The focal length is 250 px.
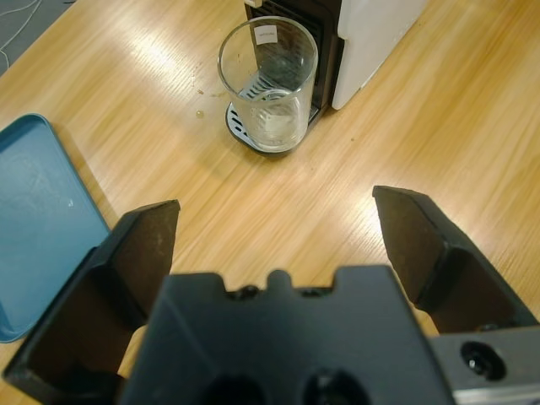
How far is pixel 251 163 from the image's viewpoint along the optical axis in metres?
0.281

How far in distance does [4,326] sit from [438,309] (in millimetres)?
404

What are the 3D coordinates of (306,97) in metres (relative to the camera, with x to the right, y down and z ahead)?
(0.024, -0.096, 0.197)

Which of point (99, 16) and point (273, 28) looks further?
point (99, 16)

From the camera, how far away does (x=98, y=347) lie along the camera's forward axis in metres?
0.071

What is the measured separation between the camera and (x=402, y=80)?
286 mm

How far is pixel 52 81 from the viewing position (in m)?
0.322

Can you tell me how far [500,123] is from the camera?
0.267 metres

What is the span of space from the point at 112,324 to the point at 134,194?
9.46 inches

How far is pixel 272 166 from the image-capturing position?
278mm

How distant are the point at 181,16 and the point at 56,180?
262mm

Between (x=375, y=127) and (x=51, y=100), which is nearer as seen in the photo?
(x=375, y=127)

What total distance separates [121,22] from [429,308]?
0.468 m

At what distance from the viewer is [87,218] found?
28.0cm

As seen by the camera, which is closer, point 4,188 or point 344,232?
point 344,232

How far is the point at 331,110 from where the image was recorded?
0.936ft

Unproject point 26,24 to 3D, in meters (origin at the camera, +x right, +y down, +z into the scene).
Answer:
(-1.414, -1.106, 1.320)
